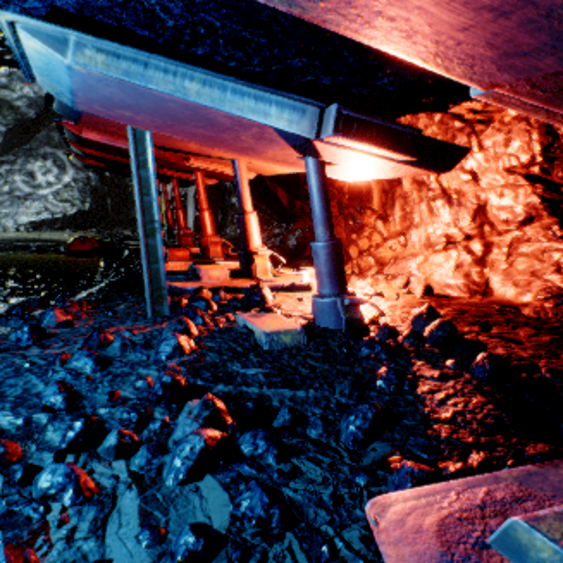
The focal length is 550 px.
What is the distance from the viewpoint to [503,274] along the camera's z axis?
19.2 ft

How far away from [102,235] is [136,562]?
16394 mm

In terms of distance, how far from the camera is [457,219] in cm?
634

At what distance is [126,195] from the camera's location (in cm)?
1983

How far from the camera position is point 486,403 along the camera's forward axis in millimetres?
3055

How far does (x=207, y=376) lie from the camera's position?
3.66m

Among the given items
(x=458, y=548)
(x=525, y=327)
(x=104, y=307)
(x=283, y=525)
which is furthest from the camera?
(x=104, y=307)

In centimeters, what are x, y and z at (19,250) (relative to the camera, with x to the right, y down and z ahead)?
(-688, -86, 1489)

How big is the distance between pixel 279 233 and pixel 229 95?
29.0ft

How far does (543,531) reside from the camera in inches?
63.4

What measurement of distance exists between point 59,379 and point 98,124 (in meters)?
3.79

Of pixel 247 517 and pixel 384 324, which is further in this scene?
pixel 384 324

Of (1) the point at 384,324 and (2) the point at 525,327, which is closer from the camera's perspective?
(1) the point at 384,324

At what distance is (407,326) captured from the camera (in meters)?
4.62

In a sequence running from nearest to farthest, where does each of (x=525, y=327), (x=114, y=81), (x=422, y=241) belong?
(x=114, y=81), (x=525, y=327), (x=422, y=241)

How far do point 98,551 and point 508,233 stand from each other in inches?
199

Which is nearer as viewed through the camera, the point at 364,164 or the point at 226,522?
the point at 226,522

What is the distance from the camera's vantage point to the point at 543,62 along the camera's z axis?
5.44 ft

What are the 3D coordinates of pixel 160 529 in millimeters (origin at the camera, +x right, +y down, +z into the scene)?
(-444, 922, 2131)

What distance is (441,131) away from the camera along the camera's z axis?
607cm

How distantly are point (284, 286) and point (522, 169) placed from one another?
2.85 m

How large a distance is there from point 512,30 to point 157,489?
2.25 meters

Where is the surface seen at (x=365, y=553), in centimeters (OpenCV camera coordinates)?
(30, 95, 196)
